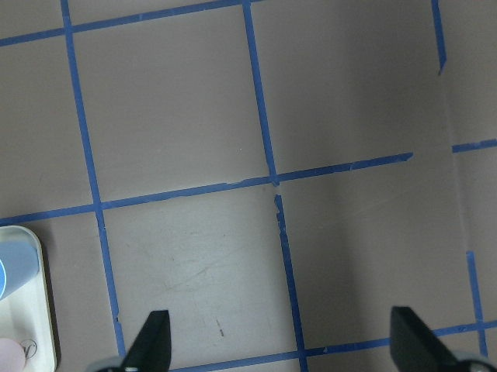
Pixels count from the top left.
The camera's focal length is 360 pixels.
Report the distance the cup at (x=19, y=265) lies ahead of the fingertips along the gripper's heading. 0.275 m
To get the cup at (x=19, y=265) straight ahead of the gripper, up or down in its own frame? down
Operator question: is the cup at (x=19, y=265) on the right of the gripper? no
